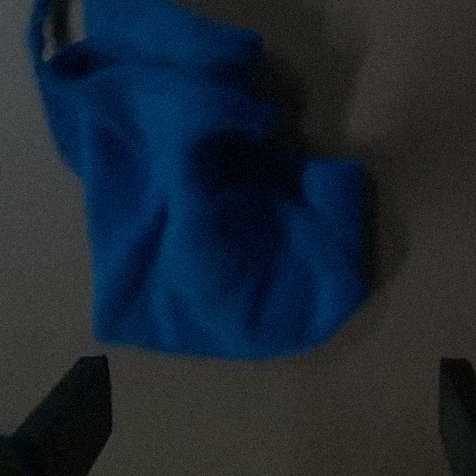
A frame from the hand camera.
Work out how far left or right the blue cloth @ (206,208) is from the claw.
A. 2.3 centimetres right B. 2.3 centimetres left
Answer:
B.
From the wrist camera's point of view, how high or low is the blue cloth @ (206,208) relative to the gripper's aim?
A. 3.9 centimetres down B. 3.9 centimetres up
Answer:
B.
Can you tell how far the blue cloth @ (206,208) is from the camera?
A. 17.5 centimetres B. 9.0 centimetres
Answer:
A.
